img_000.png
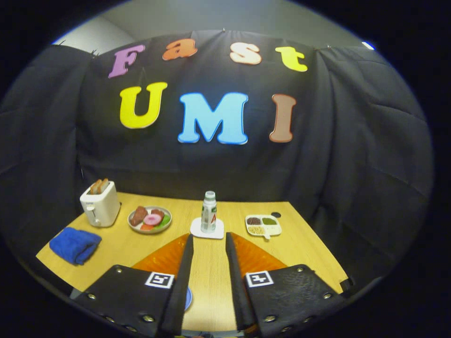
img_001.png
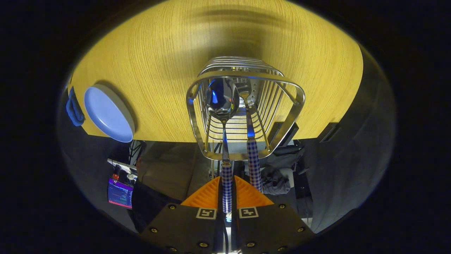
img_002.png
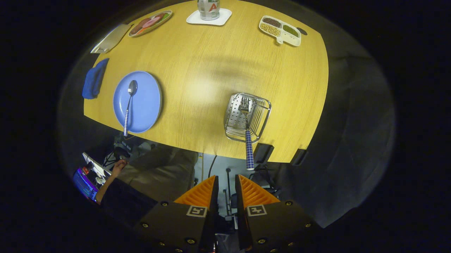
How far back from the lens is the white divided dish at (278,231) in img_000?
574 mm.
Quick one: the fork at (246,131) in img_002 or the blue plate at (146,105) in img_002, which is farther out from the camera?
Looks like the blue plate.
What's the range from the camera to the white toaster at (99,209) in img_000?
421 mm, roughly.
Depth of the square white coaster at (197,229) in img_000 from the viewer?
I'd estimate 559 mm.
